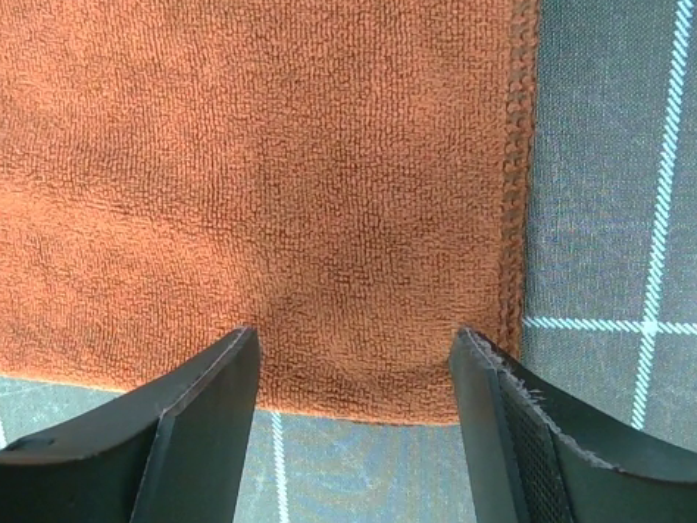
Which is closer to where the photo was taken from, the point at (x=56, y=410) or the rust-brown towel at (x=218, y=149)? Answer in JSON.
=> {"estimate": "rust-brown towel at (x=218, y=149)"}
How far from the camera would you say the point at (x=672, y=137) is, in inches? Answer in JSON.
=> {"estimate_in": 5.2}
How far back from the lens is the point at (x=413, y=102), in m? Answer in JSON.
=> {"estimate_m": 0.144}
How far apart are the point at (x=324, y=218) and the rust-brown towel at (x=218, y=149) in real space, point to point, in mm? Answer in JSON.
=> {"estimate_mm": 35}
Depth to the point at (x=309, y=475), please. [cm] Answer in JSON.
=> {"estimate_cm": 18.2}
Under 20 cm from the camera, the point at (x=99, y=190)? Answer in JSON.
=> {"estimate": true}
